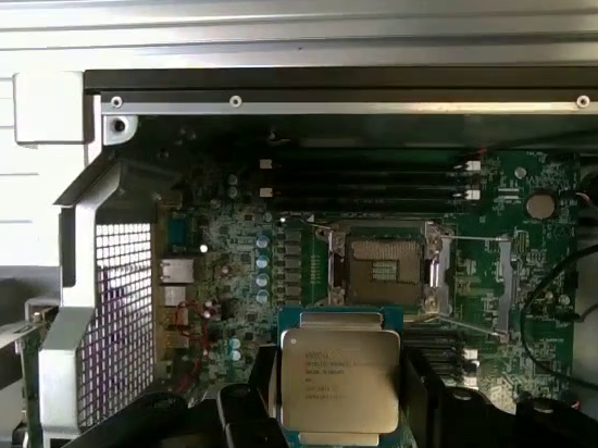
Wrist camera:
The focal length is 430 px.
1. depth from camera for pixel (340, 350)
13.9 centimetres
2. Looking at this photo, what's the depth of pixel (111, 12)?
34.1 centimetres
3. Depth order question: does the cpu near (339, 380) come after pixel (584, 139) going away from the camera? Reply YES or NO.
NO
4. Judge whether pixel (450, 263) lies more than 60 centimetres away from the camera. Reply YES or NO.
NO
